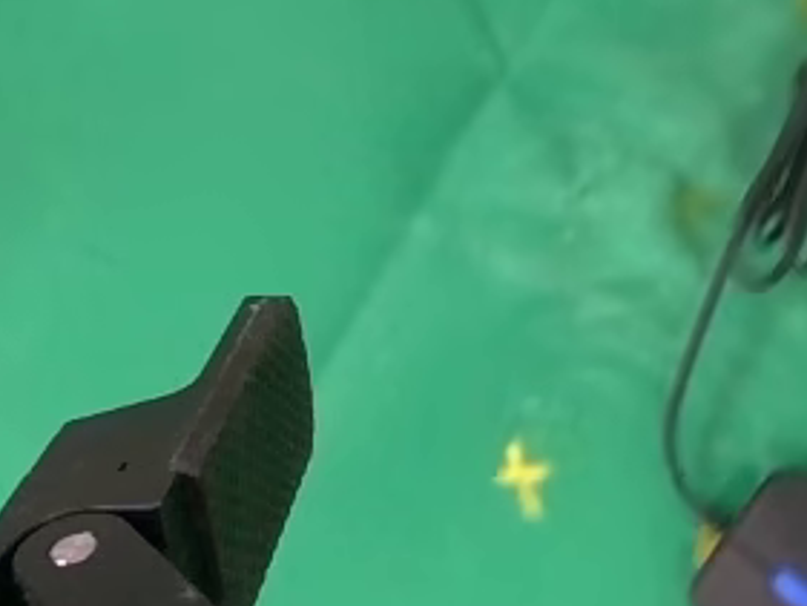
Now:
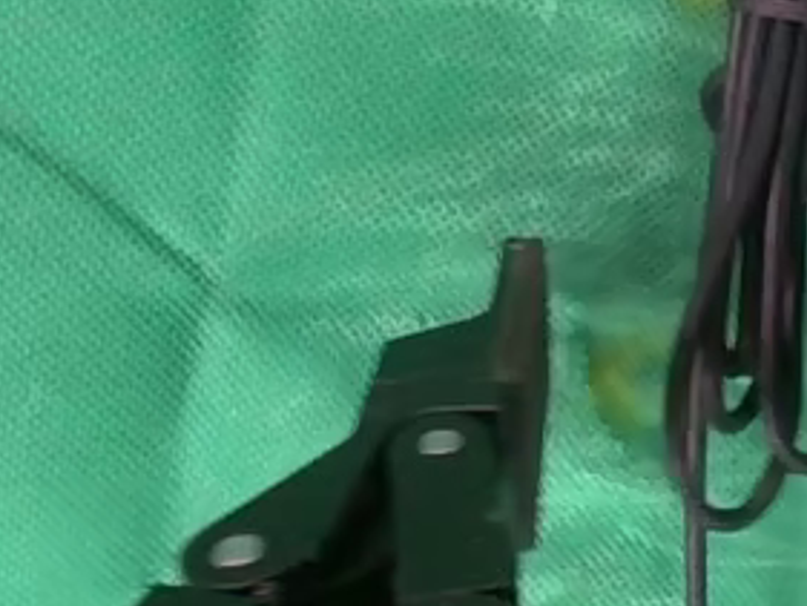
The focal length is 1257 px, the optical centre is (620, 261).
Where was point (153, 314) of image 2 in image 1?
[472, 75]
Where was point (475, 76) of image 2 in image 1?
[680, 13]
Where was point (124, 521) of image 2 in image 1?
[411, 179]
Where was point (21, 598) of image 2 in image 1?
[341, 200]
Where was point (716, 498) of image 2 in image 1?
[718, 292]
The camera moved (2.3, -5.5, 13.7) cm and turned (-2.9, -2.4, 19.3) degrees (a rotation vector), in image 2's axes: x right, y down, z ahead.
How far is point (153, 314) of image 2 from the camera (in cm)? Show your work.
Match in image 1: (472, 75)
Lens distortion: small
With the camera's turn undone = (472, 75) rotated by (2.9, 2.4, -19.3) degrees = (459, 63)
Disparity in x = 459 - 153 = 306 px
Pixels from centre = 459 - 620 = -161 px
Depth = (focal length × move right - pixels from centre × move ahead) / disparity = (1257 × 2.3 - (-161) × 13.7) / 306 = (2891.1 - (-2205.7)) / 306 = 5096.8 / 306 = 16.7 cm
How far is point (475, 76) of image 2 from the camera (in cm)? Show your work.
Match in image 1: (680, 13)
Lens distortion: small
With the camera's turn undone = (680, 13) rotated by (2.9, 2.4, -19.3) degrees = (636, -68)
Disparity in x = 636 - 475 = 161 px
Pixels from centre = 636 - 620 = 16 px
Depth = (focal length × move right - pixels from centre × move ahead) / disparity = (1257 × 2.3 - 16 × 13.7) / 161 = (2891.1 - 219.2) / 161 = 2671.9 / 161 = 16.6 cm
